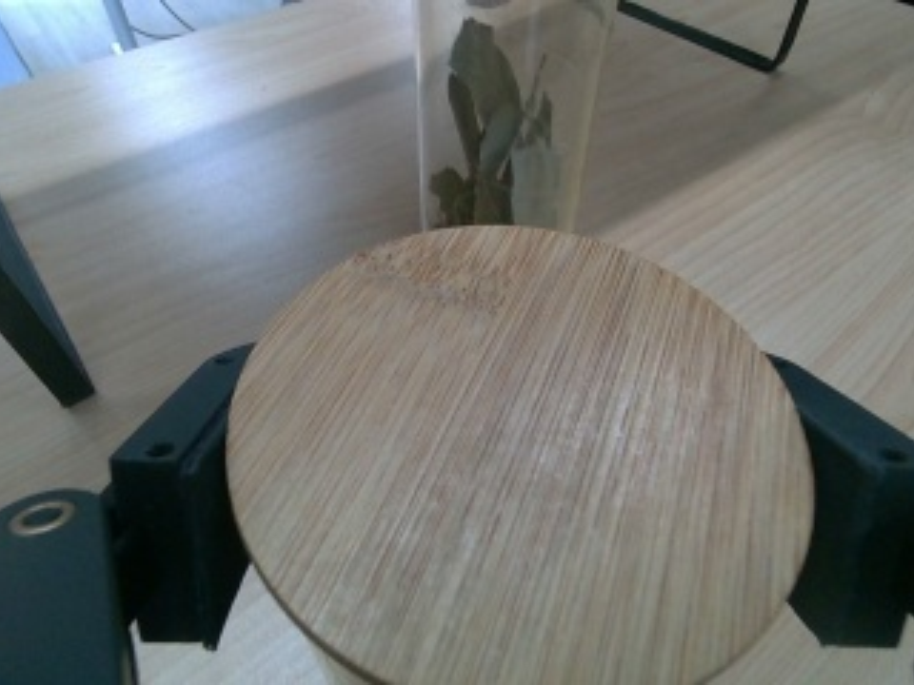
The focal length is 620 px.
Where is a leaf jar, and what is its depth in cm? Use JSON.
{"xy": [509, 55], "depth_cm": 18.6}
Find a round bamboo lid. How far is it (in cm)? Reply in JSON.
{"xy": [521, 483], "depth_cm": 6.4}
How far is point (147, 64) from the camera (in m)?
0.437
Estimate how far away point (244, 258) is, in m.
0.303
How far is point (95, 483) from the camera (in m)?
0.224
